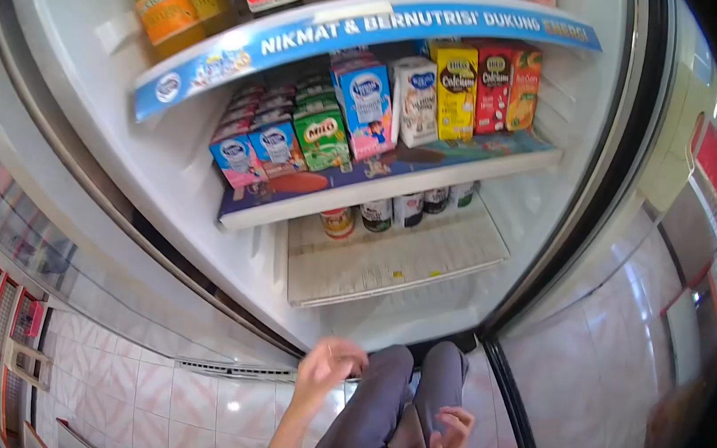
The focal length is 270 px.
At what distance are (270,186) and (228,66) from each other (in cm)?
18.6

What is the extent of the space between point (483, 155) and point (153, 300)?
1.665ft

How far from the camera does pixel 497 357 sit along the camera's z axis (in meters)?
0.673

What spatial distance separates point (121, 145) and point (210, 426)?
138.5cm

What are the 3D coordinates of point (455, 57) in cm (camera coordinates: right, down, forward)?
(11.4, -18.2, 24.7)

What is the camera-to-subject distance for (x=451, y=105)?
29.5cm

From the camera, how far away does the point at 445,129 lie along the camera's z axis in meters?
0.321

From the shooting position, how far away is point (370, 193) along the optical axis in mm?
285

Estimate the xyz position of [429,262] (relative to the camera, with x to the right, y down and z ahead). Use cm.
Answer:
(14.3, 7.6, 52.7)

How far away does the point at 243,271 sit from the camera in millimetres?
355

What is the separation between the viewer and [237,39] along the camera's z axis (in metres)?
0.142

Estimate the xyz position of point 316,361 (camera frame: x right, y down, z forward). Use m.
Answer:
(-0.049, 0.173, 0.308)

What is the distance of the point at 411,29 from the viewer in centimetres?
14.6

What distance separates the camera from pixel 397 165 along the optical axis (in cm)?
31.4

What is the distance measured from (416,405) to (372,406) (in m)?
0.109

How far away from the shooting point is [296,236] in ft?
2.004

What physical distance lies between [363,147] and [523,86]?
238 mm

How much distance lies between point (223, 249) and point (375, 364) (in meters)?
0.433
